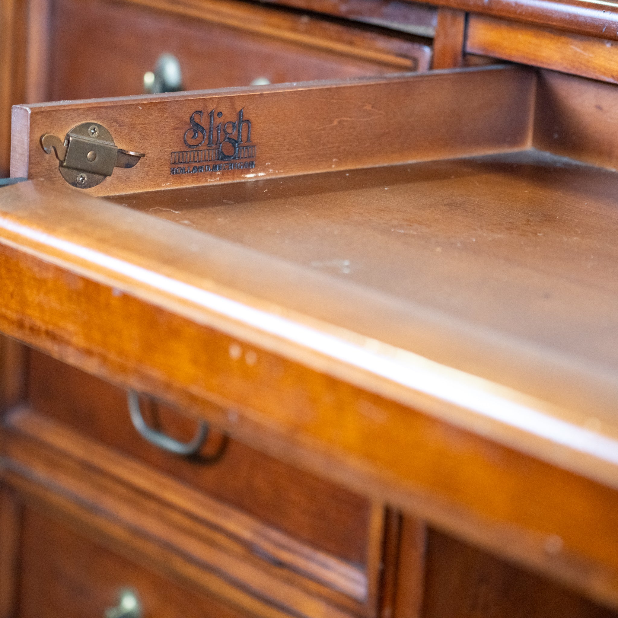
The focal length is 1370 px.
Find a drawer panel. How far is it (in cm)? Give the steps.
Pixel: (214, 467)
Edges: (31, 378), (367, 539)
Apparent size = sqrt((367 - 31)**2 + (539 - 378)**2) = 373 px
Real size ~ 30.4 cm
Distance = focal length * real size / apparent size = 1370 * 30.4 / 373 = 111.7 cm
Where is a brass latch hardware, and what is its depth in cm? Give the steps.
Pixel: (87, 154)
Edges: (41, 144), (137, 162)
Apparent size = sqrt((137 - 41)**2 + (162 - 144)**2) = 98 px
Real size ~ 5.3 cm
Distance = focal length * real size / apparent size = 1370 * 5.3 / 98 = 74.1 cm
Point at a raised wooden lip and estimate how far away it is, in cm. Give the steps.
Pixel: (292, 127)
Edges: (14, 149), (533, 109)
Apparent size = sqrt((533 - 14)**2 + (149 - 109)**2) = 521 px
Real size ~ 31.5 cm
Distance = focal length * real size / apparent size = 1370 * 31.5 / 521 = 82.8 cm
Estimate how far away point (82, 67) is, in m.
1.216
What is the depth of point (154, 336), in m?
0.606
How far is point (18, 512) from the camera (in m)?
1.314
